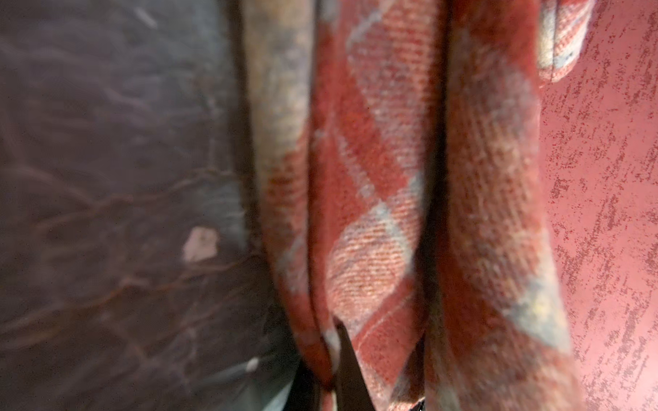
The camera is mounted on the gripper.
Camera distance of the spot at pixel 343,287 in millimeters? -> The camera sees the spot at pixel 343,287 at a depth of 79 mm.
What's the distance from my viewpoint to the spot at pixel 259,340 in millimeters? -> The camera sees the spot at pixel 259,340 at a depth of 74 mm.
Estimate how far from the lens the spot at pixel 350,352 is. Measure in millimeters. -> The spot at pixel 350,352 is at a depth of 78 mm.
How far off is the spot at pixel 596,221 from whoever took this picture in millimeters? -> From where the picture was taken, the spot at pixel 596,221 is about 504 mm away.
How far away from the viewer does the spot at pixel 317,331 sit in millimeters? -> From where the picture was taken, the spot at pixel 317,331 is about 70 mm away.
I'd like the distance from the camera to the spot at pixel 205,114. Measure in millimeters. -> The camera is separated from the spot at pixel 205,114 by 44 mm.
